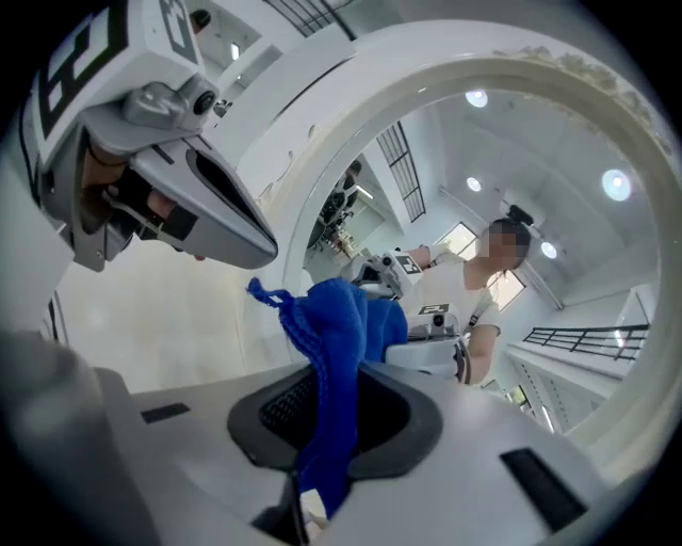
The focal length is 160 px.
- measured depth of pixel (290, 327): 95mm
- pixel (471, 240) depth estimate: 5043mm
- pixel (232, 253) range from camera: 89mm
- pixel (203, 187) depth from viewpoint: 61mm
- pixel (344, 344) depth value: 83mm
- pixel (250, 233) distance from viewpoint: 90mm
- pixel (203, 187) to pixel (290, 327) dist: 94mm
